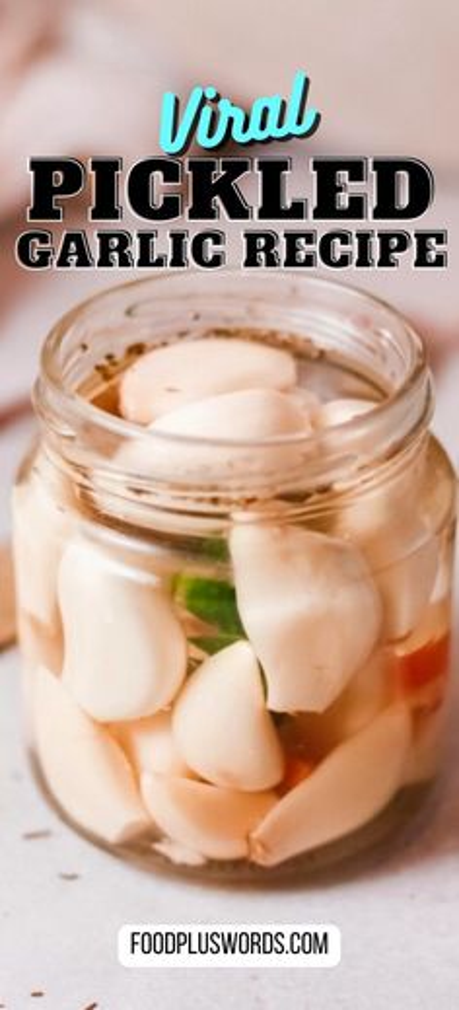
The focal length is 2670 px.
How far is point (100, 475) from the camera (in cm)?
42.1
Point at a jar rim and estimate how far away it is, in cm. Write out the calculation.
Pixel: (351, 432)
Endpoints: (43, 366), (428, 378)
Apparent size = sqrt((428 - 43)^2 + (378 - 366)^2) = 385 px
True size ≈ 6.1 cm
Distance = focal length * true size / apparent size = 2670 * 6.1 / 385 = 42.3 cm
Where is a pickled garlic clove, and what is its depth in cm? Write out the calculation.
Pixel: (222, 427)
Endpoints: (117, 458), (308, 423)
Apparent size = sqrt((308 - 117)^2 + (458 - 423)^2) = 194 px
True size ≈ 3.1 cm
Distance = focal length * true size / apparent size = 2670 * 3.1 / 194 = 42.7 cm
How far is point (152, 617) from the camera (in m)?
0.417
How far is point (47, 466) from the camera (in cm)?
43.5
